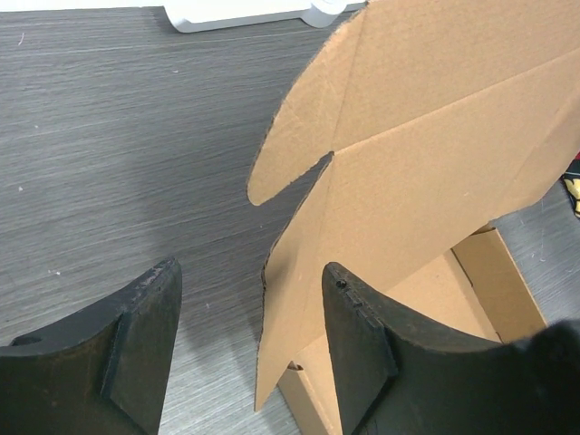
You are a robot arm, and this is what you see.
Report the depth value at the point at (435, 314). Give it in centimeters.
42.6 cm

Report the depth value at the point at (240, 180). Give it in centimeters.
36.8 cm

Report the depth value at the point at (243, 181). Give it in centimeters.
36.9 cm

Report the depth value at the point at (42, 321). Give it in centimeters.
27.3 cm

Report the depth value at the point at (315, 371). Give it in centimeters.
35.6 cm

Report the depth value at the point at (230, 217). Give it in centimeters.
35.6 cm

